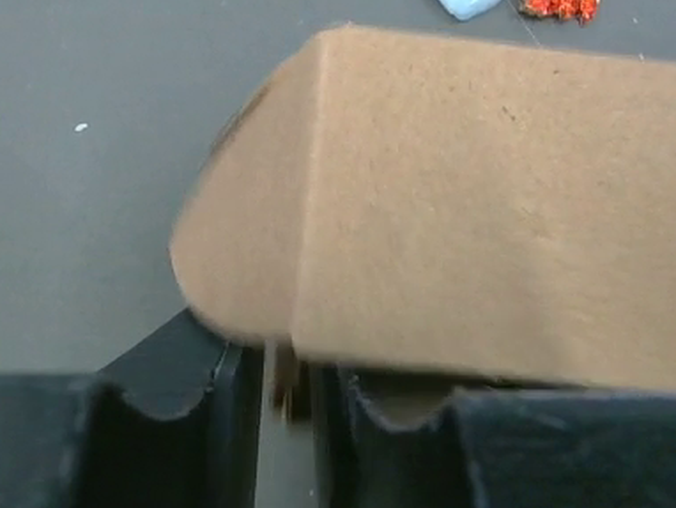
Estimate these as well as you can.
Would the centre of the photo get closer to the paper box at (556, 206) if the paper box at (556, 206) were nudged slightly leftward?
yes
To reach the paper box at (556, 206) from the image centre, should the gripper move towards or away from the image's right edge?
towards
